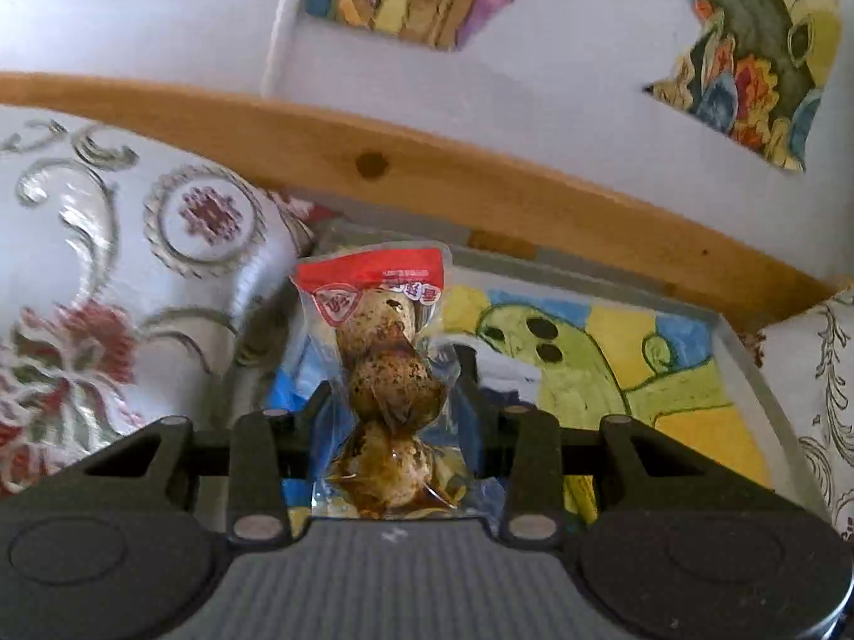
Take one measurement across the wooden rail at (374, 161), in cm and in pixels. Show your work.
Physical span ≈ 5.7 cm
Endpoints: (362, 202), (386, 123)
Apparent span = √((386 − 362)² + (202 − 123)²) = 83 px
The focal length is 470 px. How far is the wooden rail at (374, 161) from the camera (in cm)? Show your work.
Distance = focal length × physical span ÷ apparent span = 470 × 5.7 ÷ 83 = 32.3 cm
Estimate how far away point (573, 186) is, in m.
0.32
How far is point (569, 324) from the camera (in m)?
0.34
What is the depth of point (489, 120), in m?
0.36
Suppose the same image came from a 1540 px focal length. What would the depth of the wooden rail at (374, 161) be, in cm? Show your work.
Distance = focal length × physical span ÷ apparent span = 1540 × 5.7 ÷ 83 = 105.8 cm
